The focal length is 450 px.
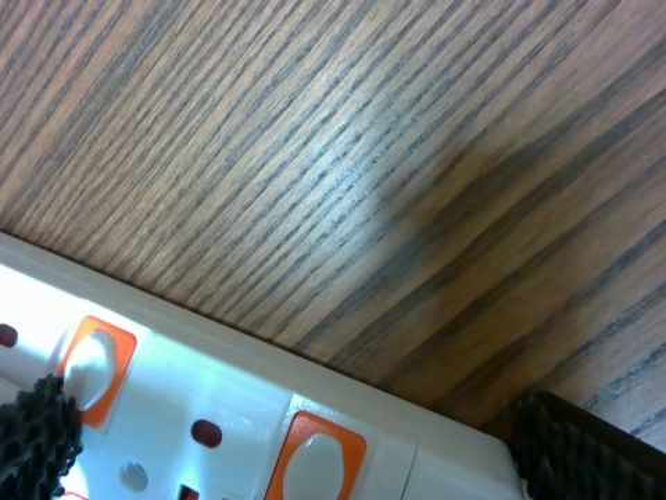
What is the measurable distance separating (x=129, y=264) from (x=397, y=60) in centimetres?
8.4

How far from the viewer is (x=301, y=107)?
102mm

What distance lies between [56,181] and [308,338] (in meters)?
0.082

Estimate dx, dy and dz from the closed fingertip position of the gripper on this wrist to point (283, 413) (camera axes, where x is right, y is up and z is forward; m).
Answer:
(-0.004, 0.002, -0.005)

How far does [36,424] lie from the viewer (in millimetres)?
76

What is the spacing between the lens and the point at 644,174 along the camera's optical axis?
3.53 inches

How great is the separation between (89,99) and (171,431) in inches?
3.38

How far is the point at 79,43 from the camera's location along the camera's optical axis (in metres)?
0.112

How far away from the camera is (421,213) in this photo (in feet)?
0.326

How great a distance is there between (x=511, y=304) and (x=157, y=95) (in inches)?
3.80

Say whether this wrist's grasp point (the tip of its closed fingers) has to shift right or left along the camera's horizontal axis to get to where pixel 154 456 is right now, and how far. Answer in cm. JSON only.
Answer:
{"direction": "left", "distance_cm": 3.2}

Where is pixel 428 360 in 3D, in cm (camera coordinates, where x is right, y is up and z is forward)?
(2.1, -2.5, 10.3)

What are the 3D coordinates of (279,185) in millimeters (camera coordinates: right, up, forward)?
(-13, 15, 106)

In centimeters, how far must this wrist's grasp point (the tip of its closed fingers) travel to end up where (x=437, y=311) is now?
3.6

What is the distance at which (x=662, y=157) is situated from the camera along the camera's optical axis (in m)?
0.089

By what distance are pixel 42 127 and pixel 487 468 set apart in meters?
0.136

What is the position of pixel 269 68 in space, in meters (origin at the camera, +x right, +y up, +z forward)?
(-0.015, 0.042, 0.103)

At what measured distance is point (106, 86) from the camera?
112 millimetres

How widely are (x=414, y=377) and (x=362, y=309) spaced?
1.9cm

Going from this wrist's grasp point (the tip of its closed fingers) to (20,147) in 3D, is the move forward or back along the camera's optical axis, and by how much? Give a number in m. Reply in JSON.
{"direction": "forward", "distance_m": 0.026}

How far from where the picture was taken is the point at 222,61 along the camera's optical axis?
4.13 inches

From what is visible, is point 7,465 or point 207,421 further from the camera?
point 207,421

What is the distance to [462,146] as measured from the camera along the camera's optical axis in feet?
0.315
